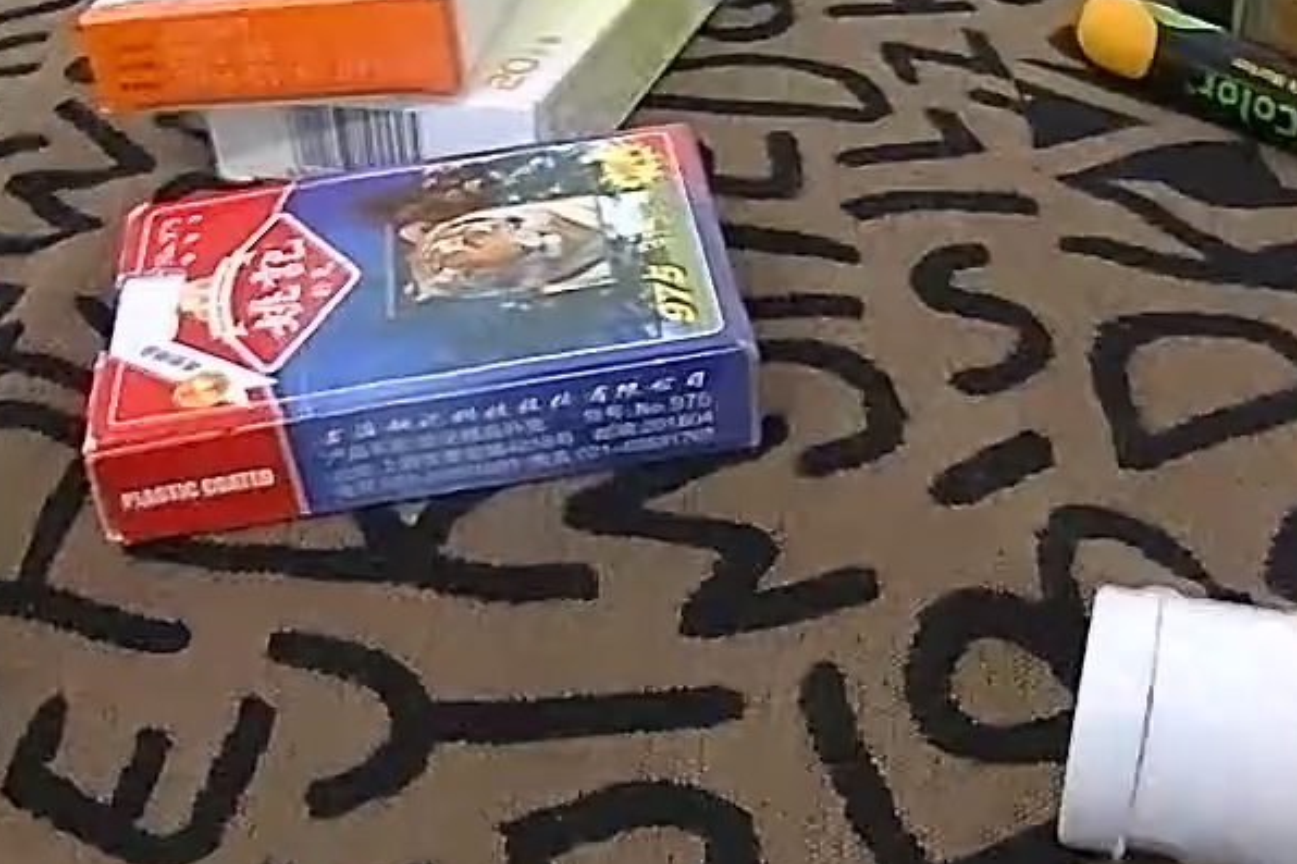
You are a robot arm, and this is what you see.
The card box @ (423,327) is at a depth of 15.9 centimeters.
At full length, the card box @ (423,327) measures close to 6.5 centimeters.
